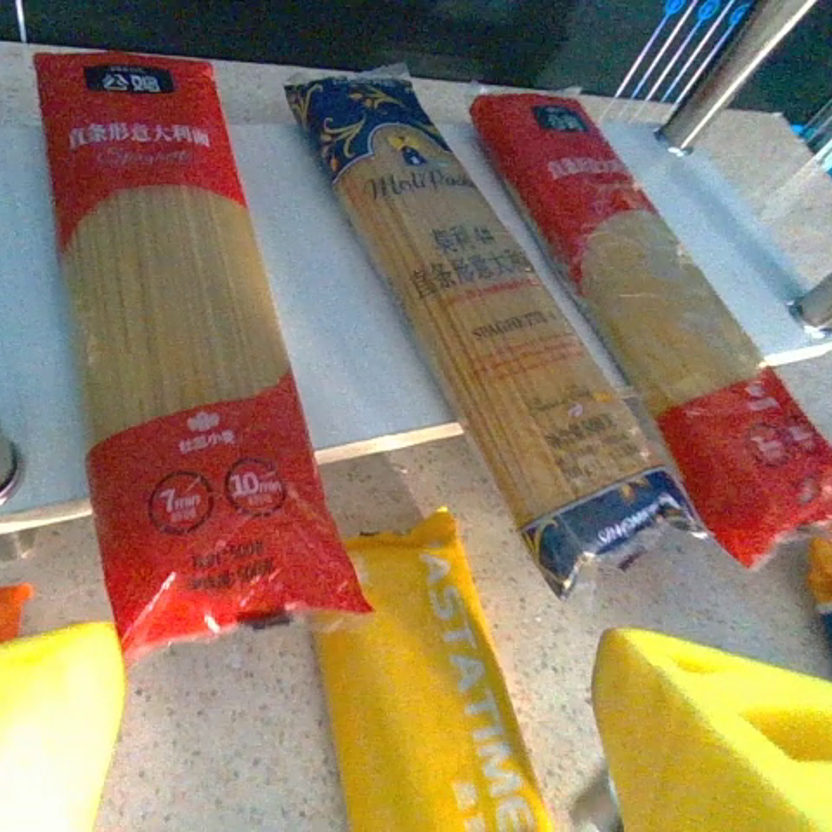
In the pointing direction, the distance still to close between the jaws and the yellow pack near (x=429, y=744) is 109 millimetres.
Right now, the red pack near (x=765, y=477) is 276 millimetres from the gripper tips.
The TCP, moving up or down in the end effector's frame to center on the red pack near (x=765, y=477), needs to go 87 millimetres down.
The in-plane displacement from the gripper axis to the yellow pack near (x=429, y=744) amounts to 29 millimetres to the right and 161 millimetres down.
